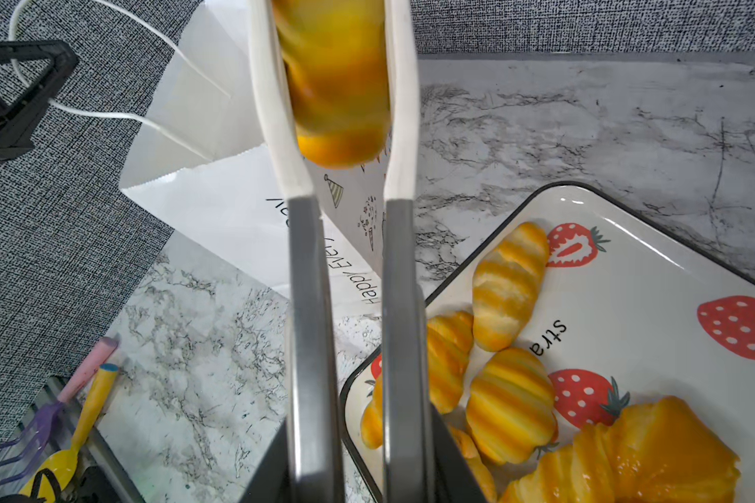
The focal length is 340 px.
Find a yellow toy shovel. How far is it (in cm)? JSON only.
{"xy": [60, 462], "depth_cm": 47.9}
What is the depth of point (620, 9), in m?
0.429
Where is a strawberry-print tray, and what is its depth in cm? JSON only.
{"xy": [648, 324], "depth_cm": 30.1}
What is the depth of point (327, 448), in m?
0.061
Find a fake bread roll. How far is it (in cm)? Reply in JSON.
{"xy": [509, 273], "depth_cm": 33.0}
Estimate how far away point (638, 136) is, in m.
0.383
